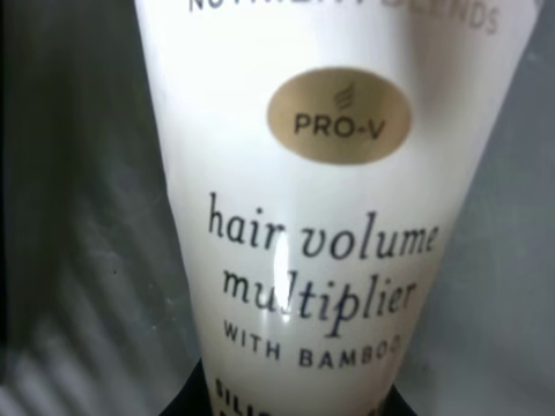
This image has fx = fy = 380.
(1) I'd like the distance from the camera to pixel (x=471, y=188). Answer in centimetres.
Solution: Approximately 8.8 cm
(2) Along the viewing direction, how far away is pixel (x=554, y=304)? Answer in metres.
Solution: Approximately 0.097 m
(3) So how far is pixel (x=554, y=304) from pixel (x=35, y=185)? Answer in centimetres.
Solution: Approximately 13.7 cm
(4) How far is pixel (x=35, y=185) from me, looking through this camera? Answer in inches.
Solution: Approximately 3.7 in
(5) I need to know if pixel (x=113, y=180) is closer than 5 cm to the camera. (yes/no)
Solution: No
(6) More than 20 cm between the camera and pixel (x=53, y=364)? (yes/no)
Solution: No
